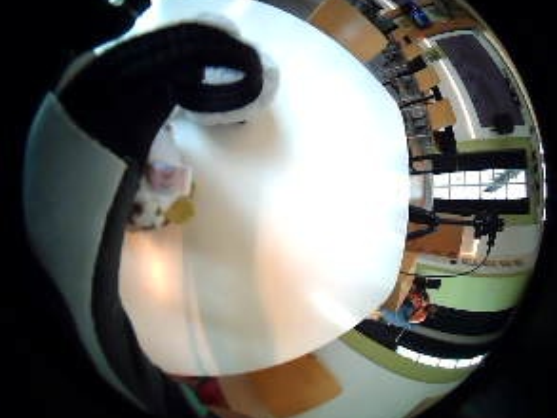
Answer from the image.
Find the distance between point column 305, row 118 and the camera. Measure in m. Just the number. 0.172
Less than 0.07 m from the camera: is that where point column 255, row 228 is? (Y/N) N
